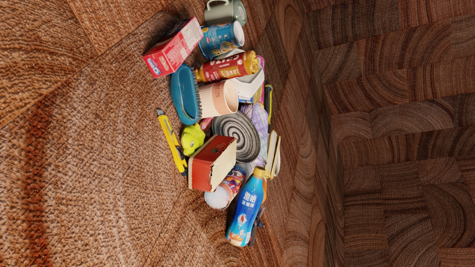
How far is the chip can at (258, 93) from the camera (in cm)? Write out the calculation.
Edge pixels: (256, 55), (252, 103)
Physical size across the line of sight ≈ 17.3 cm
Size in pixels = sqrt((256 - 252)^2 + (103 - 55)^2) = 48 px
Focal length ≈ 340 px
Distance from the camera = focal length * physical size / size in pixels = 340 * 17.3 / 48 = 122.5 cm
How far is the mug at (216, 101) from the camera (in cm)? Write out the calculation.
Edge pixels: (200, 103), (237, 96)
Physical size across the line of sight ≈ 9.7 cm
Size in pixels = sqrt((237 - 200)^2 + (103 - 96)^2) = 38 px
Distance from the camera = focal length * physical size / size in pixels = 340 * 9.7 / 38 = 86.8 cm
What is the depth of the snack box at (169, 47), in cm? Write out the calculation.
Edge pixels: (150, 71), (199, 24)
Physical size across the line of sight ≈ 15.5 cm
Size in pixels = sqrt((199 - 150)^2 + (71 - 24)^2) = 68 px
Distance from the camera = focal length * physical size / size in pixels = 340 * 15.5 / 68 = 77.5 cm
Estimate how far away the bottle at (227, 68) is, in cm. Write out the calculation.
Edge pixels: (196, 75), (258, 60)
Physical size across the line of sight ≈ 16.1 cm
Size in pixels = sqrt((258 - 196)^2 + (75 - 60)^2) = 64 px
Distance from the camera = focal length * physical size / size in pixels = 340 * 16.1 / 64 = 85.5 cm
